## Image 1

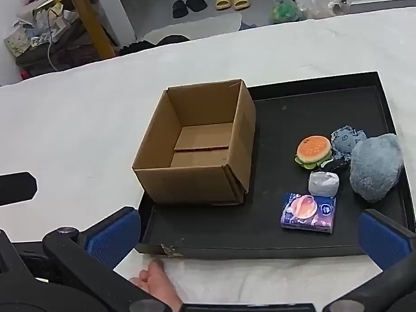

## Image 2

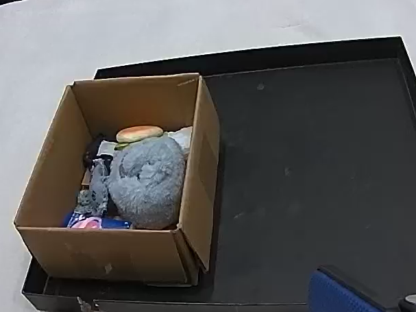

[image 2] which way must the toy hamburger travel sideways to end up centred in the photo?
Right.
